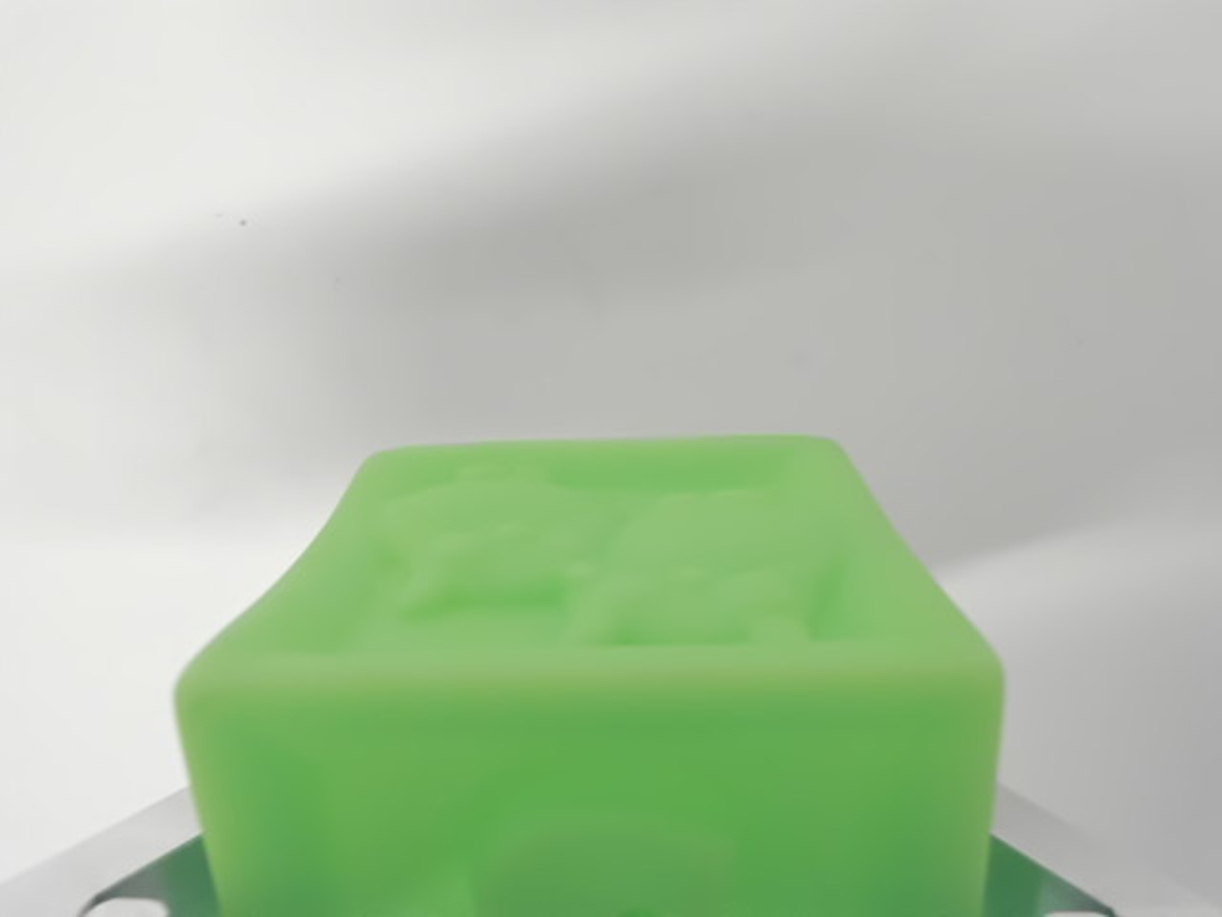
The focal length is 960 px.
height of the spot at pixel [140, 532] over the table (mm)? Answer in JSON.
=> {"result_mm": 0}
